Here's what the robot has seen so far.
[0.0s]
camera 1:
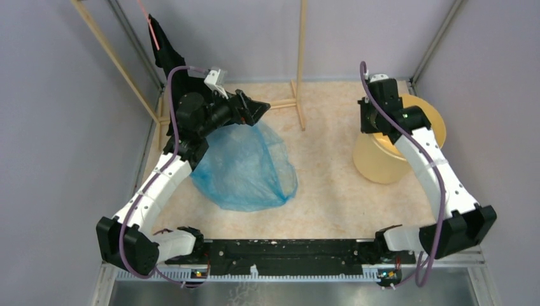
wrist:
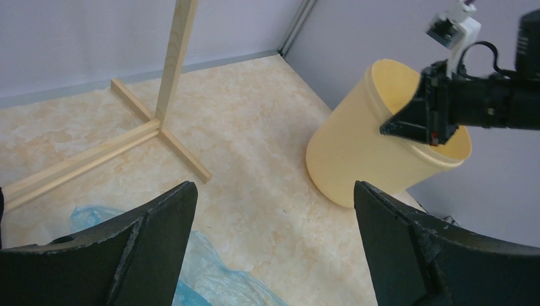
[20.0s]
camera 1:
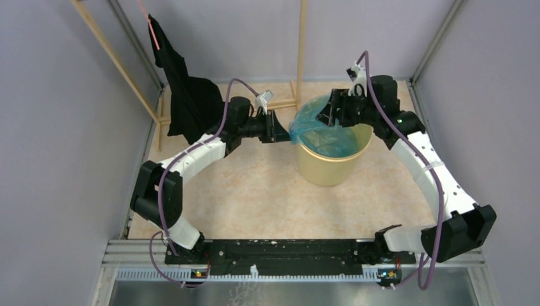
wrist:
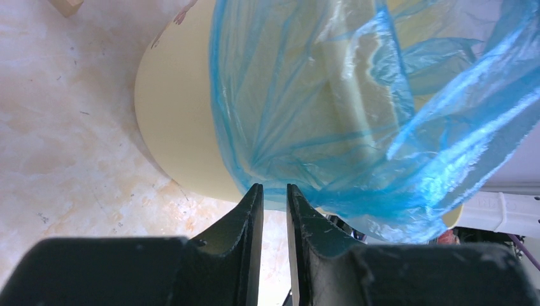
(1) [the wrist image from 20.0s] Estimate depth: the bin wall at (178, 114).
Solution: Judging by eye, the bin wall at (178, 114) is 7.9 inches from the camera.
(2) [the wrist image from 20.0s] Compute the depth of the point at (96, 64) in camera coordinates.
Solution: The z-distance from the camera to the point at (96, 64) is 9.8 inches.
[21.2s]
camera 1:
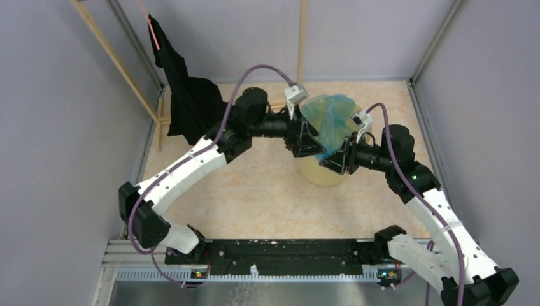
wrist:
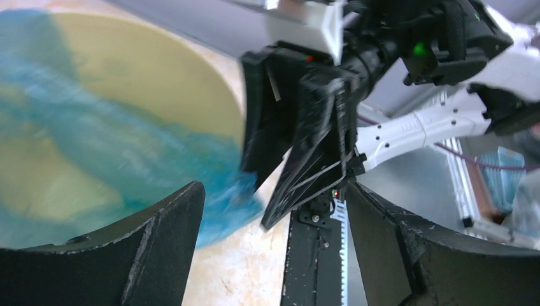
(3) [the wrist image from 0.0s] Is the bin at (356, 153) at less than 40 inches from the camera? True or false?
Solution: True
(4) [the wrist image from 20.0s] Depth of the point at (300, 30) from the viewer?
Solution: The camera is separated from the point at (300, 30) by 4.5 inches.
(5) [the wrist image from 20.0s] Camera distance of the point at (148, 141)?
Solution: The depth of the point at (148, 141) is 10.0 inches.
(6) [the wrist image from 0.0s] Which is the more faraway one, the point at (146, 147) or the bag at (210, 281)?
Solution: In terms of distance to the camera, between the point at (146, 147) and the bag at (210, 281) the larger belongs to the point at (146, 147).
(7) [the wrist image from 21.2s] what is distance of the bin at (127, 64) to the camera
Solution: The bin at (127, 64) appears at a camera distance of 11.0 inches.
